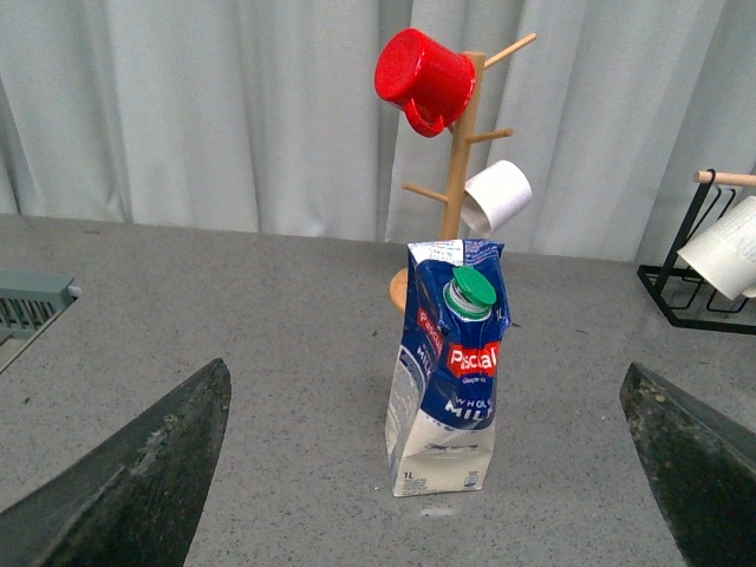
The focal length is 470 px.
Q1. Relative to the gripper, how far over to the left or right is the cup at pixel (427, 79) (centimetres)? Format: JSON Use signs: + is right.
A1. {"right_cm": 3.4}

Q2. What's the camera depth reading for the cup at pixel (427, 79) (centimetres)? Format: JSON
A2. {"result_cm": 41.3}

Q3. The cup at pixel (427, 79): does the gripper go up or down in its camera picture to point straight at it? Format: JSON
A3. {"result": "up"}

